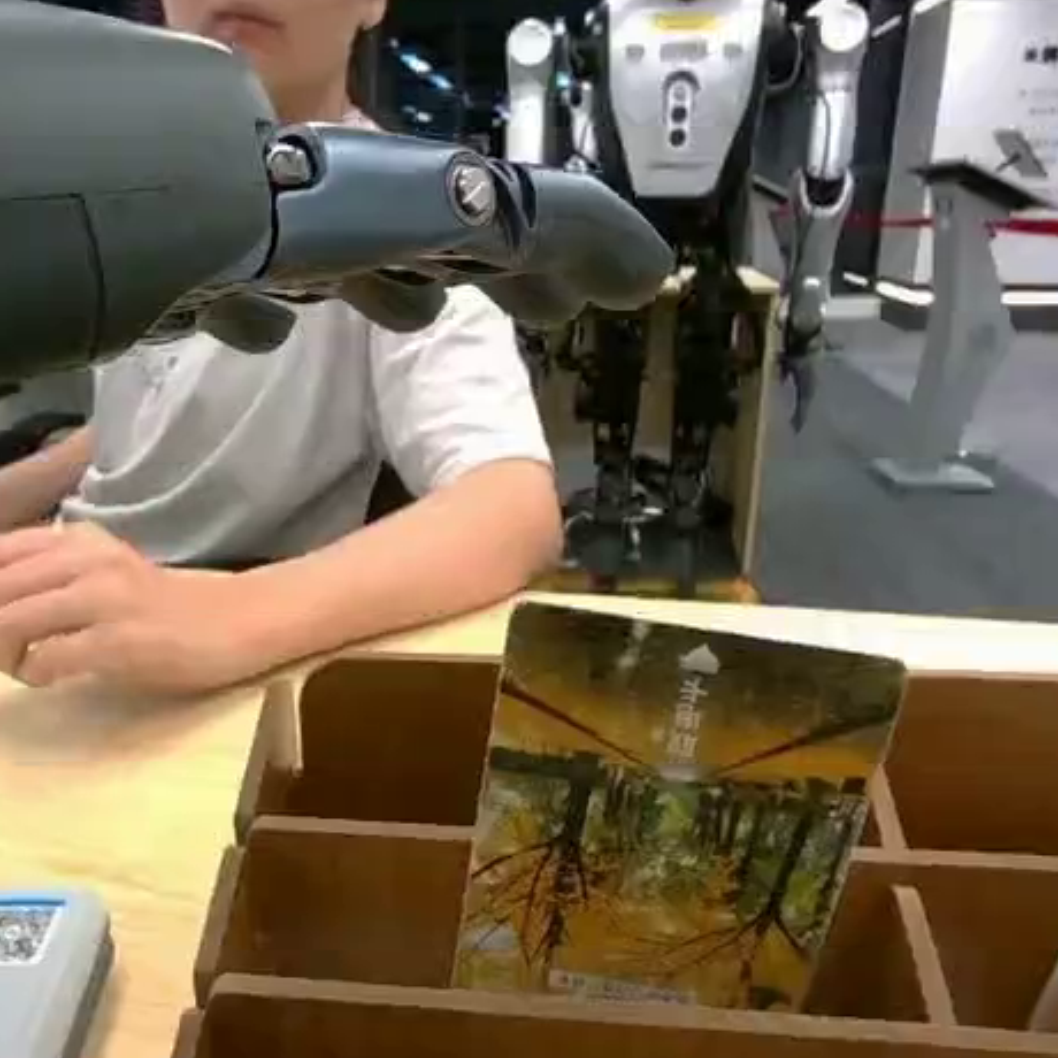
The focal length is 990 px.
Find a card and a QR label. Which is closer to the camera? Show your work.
Card: at (686, 757), depth ~ 13.9 cm
QR label: at (8, 941), depth ~ 25.6 cm
Compare the depths: 13.9 < 25.6
Closer: card
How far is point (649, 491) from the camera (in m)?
2.391
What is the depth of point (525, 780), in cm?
14.3
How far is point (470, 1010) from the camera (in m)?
0.130
